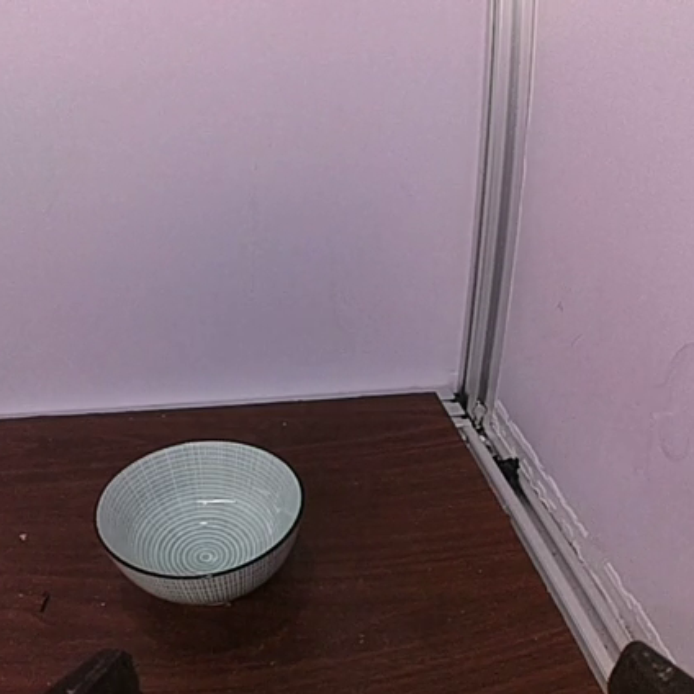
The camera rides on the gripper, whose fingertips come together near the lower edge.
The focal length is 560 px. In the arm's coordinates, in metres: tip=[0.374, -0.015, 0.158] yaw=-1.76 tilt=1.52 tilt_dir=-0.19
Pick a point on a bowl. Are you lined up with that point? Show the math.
Bowl: at (200, 516)
Where the gripper would land if it went straight down: below the image
Error right in the image ≈ -0.098 m
Error up in the image ≈ 0.186 m
Image right, in the arm's axes = (cos(yaw), sin(yaw)) = (cos(-1.76), sin(-1.76)) = (-0.188, -0.982)
Image up, in the arm's axes = (-sin(yaw), cos(yaw)) = (0.982, -0.188)
Move = error right × image right + error up × image up = -0.098 × (-0.188, -0.982) + 0.186 × (0.982, -0.188) = (0.201, 0.061) m
Target = tip + move = (0.374, -0.015) + (0.201, 0.061) = (0.575, 0.046) m
Length of the move = √(0.201² + 0.061²) = 0.210 m
Lined up (within 0.02 m)? 0.210 ≥ 0.02, so no
